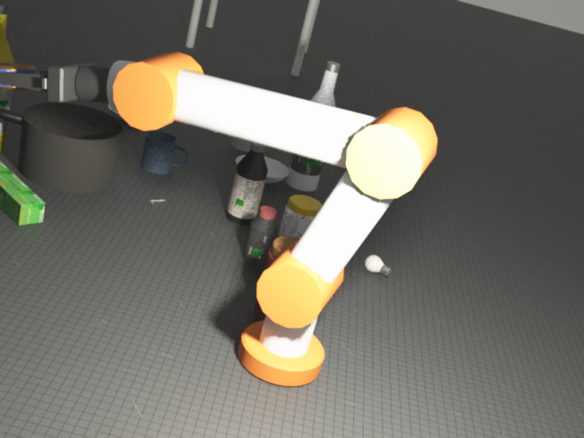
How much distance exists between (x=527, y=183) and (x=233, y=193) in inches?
42.81

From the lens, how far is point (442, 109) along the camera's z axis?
292.3 cm

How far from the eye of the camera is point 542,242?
1997 mm

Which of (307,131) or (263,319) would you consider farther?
(263,319)

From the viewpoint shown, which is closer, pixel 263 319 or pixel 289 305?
pixel 289 305

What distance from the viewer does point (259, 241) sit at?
59.61 inches

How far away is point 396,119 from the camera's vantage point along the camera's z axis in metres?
1.068

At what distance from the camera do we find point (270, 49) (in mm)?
3112

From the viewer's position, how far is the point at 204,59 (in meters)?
2.750

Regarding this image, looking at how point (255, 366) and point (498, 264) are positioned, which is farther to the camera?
point (498, 264)

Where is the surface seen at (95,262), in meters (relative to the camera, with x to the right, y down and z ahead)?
(-0.338, 0.075, 1.406)

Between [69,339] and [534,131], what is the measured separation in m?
2.204

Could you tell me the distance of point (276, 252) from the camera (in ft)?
4.315

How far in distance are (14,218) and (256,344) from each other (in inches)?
20.95

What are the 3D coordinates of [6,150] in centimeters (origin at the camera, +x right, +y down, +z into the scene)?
(-60.1, -14.5, 172.7)

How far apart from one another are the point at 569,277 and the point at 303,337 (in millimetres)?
873

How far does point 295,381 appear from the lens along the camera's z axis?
121.6cm
